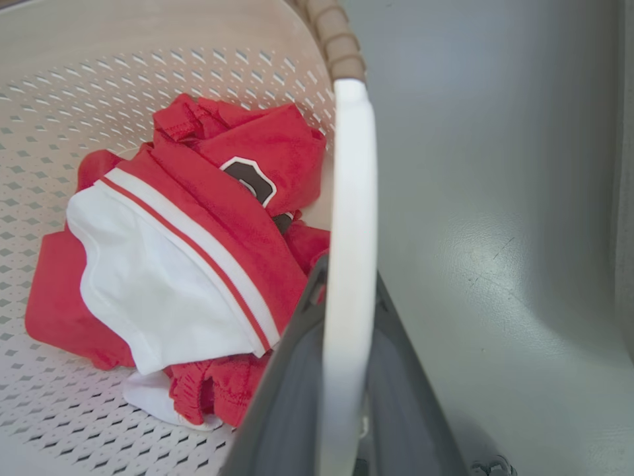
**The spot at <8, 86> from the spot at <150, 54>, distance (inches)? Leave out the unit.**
3.8

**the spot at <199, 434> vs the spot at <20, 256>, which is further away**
spot at <20, 256>

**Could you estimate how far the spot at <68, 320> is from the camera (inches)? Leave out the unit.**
8.5

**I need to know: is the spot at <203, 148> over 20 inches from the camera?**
Nope.

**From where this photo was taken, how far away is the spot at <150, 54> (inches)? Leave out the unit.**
7.6

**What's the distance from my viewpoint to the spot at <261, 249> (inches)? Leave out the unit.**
7.5

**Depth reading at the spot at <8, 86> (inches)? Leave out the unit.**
8.0

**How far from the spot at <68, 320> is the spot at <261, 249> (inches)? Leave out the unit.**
5.6

